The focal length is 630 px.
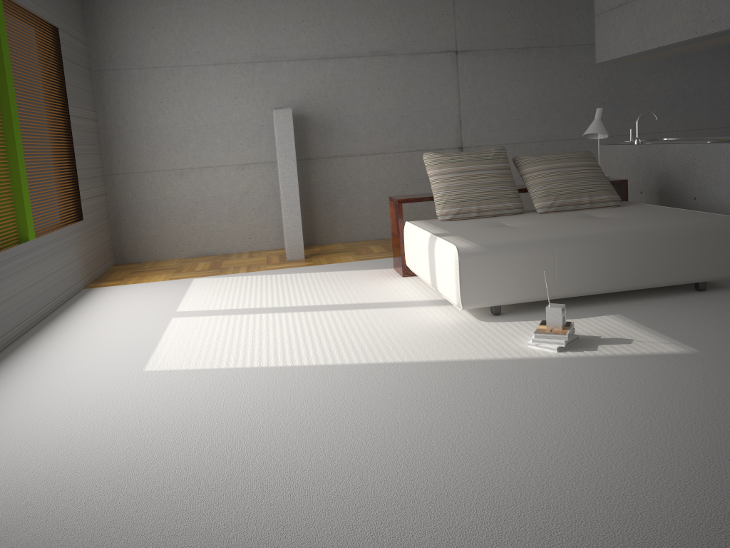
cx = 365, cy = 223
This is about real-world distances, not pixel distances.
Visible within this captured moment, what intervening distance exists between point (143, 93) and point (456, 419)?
6.10 metres

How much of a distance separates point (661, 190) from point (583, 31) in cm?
288

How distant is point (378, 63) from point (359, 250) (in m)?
2.39

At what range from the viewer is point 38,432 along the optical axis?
2.98 m

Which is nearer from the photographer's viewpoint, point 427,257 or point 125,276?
point 427,257

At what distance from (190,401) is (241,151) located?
16.1ft

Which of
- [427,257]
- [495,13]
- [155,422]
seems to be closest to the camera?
[155,422]

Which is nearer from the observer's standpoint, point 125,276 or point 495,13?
point 125,276

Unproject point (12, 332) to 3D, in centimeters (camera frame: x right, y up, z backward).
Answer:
(-254, -78, -455)

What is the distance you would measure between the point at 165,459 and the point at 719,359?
9.04 ft

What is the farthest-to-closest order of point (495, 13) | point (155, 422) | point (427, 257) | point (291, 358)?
point (495, 13), point (427, 257), point (291, 358), point (155, 422)

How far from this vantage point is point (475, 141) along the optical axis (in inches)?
323

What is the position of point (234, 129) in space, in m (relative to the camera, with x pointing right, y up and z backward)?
(-1.59, 1.15, -7.71)

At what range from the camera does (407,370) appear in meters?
3.43

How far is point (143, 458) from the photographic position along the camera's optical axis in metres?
2.64

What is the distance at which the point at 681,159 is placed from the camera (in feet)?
19.9

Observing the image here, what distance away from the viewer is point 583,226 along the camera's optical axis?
4.62m

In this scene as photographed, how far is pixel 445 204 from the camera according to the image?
5454 mm

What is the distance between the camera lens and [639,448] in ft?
7.96

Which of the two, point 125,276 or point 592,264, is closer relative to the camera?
point 592,264

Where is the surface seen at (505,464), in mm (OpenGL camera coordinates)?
(533, -910, -2384)

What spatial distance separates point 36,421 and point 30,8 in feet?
13.0

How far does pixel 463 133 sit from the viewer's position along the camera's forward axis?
817cm
